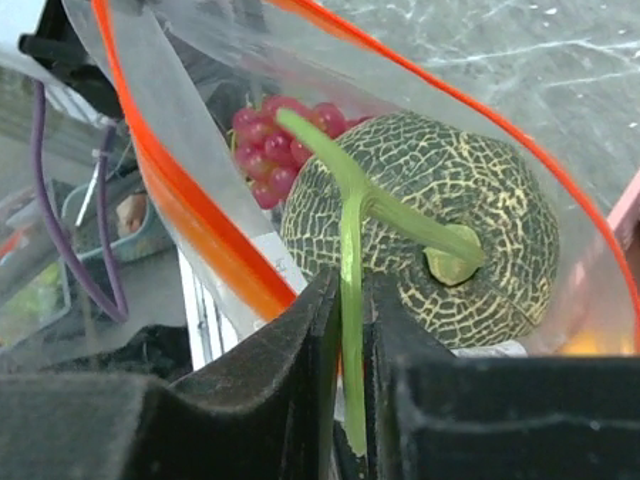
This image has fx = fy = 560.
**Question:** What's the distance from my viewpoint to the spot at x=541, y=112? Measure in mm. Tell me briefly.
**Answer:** The distance between the lens and the spot at x=541, y=112 is 350 mm.

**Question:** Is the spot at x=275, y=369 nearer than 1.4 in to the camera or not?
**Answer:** Nope

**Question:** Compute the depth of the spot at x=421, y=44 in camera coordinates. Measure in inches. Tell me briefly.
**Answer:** The distance from the camera to the spot at x=421, y=44 is 15.9 in.

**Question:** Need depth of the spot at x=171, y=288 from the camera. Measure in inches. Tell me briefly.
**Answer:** The z-distance from the camera to the spot at x=171, y=288 is 18.4 in.

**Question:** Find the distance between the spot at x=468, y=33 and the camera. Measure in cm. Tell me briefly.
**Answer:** The spot at x=468, y=33 has a depth from the camera of 38.7 cm.

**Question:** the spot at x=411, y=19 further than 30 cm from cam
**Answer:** Yep

